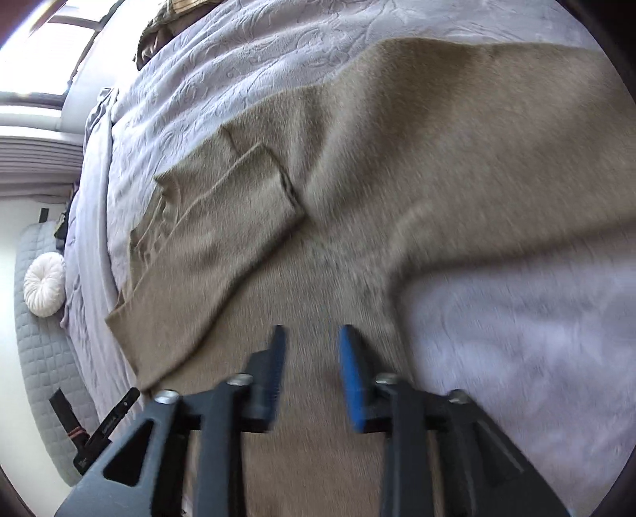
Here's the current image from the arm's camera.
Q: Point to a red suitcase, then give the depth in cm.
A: not in view
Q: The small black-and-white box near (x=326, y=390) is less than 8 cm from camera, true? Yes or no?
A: not in frame
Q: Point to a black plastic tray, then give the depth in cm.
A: no black plastic tray in view
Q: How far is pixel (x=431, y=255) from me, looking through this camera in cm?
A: approximately 10.2 cm
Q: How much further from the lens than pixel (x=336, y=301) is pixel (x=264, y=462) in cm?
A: approximately 2.8 cm
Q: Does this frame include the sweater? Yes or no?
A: yes
